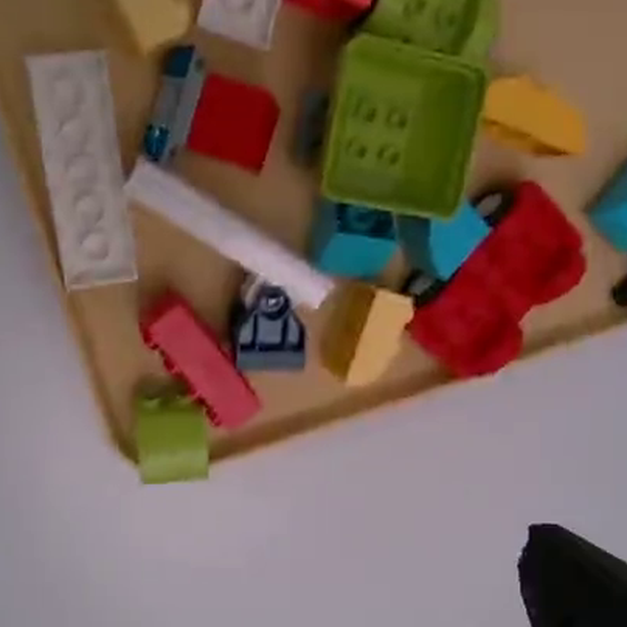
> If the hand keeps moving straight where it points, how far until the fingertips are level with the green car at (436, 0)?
approx. 8.7 in
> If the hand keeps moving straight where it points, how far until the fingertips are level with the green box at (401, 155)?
approx. 7.8 in
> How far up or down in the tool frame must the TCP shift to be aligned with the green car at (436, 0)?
up by 3.5 in
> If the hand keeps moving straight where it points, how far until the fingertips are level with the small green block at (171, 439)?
approx. 6.3 in
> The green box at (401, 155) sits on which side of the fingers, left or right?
right
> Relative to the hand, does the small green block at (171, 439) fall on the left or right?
left
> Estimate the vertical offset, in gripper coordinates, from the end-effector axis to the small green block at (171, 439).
down by 3.6 in
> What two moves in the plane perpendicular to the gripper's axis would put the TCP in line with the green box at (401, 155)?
right by 2.9 in, up by 1.2 in
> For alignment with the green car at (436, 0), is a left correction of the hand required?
no
